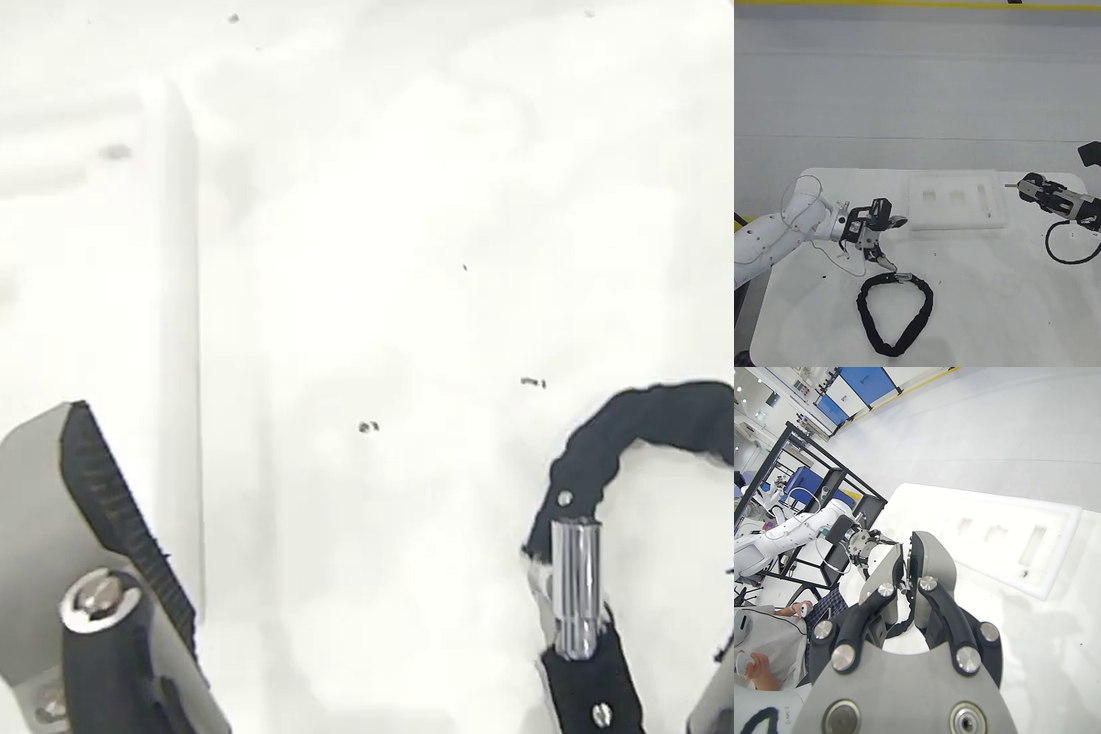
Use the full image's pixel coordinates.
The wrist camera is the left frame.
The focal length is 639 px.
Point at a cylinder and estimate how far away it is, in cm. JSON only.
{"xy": [579, 589], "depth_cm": 22.4}
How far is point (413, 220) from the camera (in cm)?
35.3
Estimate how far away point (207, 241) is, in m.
0.347
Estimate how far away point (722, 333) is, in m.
0.316
